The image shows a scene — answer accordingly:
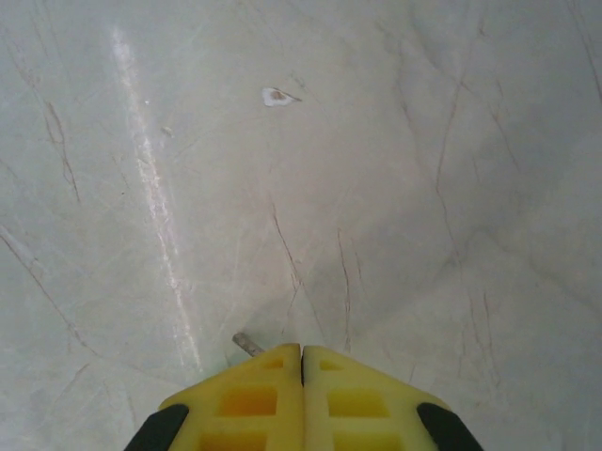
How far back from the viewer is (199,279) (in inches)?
4.71

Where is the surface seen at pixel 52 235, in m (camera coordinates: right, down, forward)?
(-0.081, 0.003, 0.121)

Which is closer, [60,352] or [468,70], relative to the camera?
[468,70]

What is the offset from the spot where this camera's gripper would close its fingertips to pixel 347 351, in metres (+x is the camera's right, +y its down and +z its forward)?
(0.015, 0.006, 0.027)

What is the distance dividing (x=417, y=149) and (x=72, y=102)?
10.7 centimetres

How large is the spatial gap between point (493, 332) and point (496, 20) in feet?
0.302

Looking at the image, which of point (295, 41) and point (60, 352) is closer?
point (295, 41)

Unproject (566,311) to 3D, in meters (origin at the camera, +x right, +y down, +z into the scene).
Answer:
(0.083, 0.026, 0.112)

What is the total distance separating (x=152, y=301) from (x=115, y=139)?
53 mm

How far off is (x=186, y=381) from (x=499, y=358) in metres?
0.103

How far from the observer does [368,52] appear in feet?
0.348

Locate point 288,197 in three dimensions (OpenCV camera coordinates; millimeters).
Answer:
(-3, -9, 114)

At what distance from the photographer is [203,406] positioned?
0.063m

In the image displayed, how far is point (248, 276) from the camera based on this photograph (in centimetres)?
11.8

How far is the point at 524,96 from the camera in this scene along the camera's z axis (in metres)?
0.105

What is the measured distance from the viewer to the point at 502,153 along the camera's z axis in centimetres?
10.7

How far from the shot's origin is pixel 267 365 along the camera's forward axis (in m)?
0.079

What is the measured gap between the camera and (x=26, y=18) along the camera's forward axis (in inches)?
4.40

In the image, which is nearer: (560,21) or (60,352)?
(560,21)

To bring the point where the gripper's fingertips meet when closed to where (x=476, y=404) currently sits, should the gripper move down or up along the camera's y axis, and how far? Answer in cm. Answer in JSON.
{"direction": "down", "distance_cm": 2.3}

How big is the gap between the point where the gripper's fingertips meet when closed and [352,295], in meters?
0.032

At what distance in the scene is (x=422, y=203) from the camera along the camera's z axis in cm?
11.1

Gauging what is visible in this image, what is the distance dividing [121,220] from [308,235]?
0.199ft

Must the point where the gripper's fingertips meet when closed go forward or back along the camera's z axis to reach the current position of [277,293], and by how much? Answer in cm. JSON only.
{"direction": "forward", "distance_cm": 2.6}

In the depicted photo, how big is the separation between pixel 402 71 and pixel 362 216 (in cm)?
4.3
